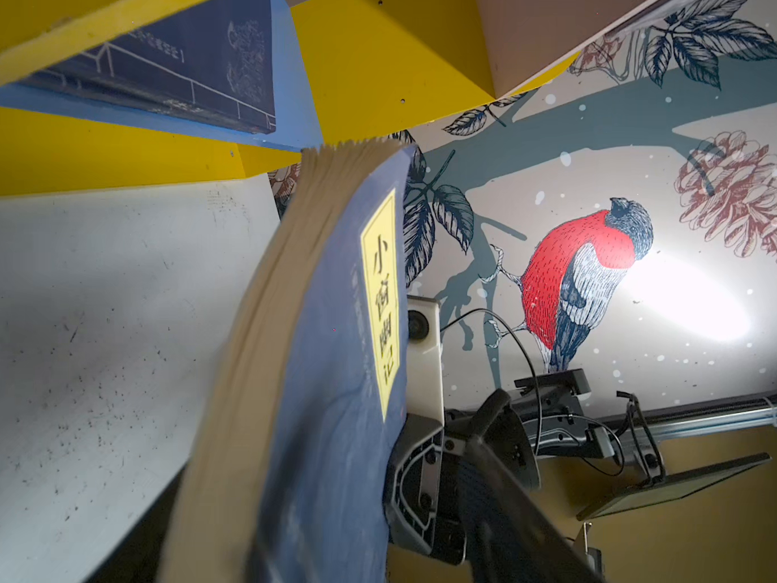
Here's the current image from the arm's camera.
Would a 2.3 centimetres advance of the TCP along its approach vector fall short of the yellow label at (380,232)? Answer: yes
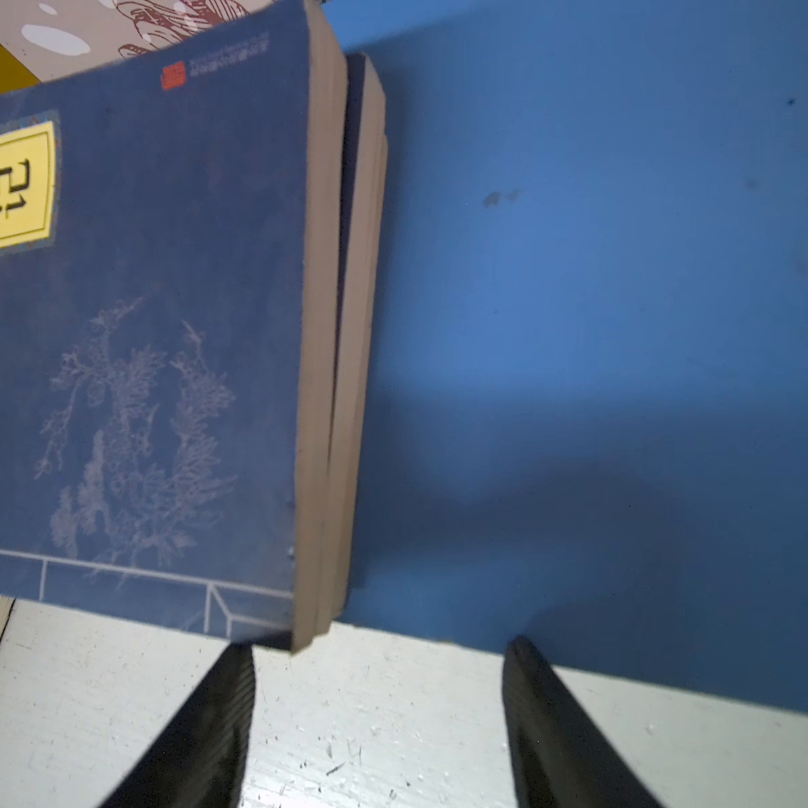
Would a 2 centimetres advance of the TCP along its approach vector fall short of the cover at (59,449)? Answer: yes
